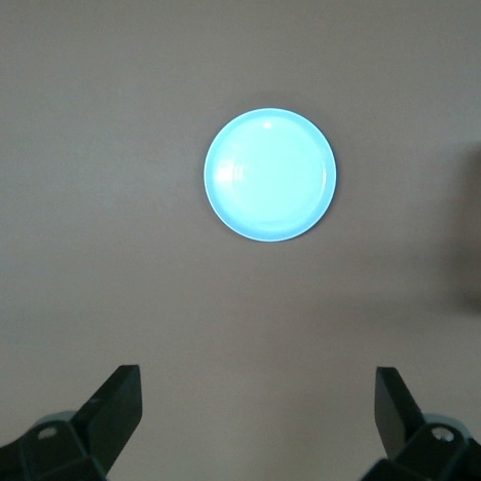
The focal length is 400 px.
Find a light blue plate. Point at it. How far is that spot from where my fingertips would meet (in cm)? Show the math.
Where the fingertips would meet: at (257, 389), depth ≈ 16.4 cm
Light blue plate: at (269, 167), depth ≈ 57.3 cm
Forward = object depth - fingertip depth = 57.3 - 16.4 = 40.9 cm
Right of the fingertips ≈ -0.9 cm
Down from the fingertips ≈ -16.5 cm
Distance = sqrt(forward^2 + right^2 + down^2) = sqrt(40.9^2 + (-0.9)^2 + (-16.5)^2) = 44.1 cm
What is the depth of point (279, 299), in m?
0.596
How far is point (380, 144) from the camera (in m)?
0.572
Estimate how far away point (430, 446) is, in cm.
10.0
